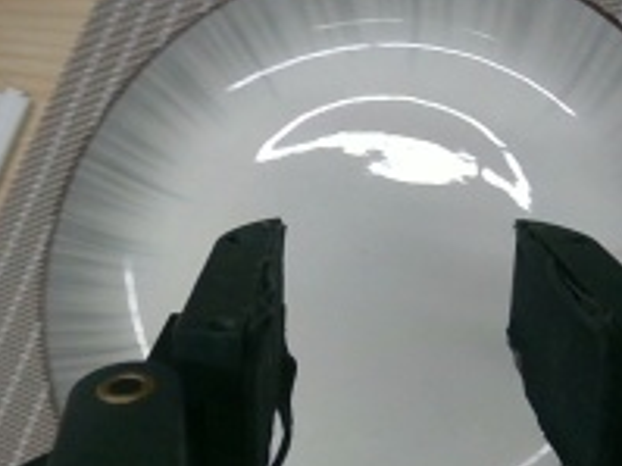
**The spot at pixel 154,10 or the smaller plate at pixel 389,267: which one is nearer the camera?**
The smaller plate at pixel 389,267

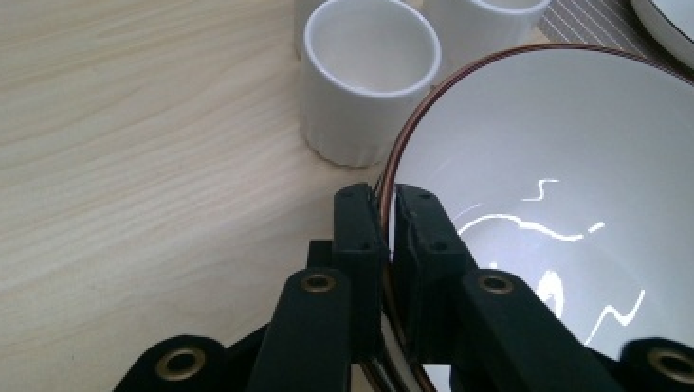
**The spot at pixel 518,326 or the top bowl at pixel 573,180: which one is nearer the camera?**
The spot at pixel 518,326

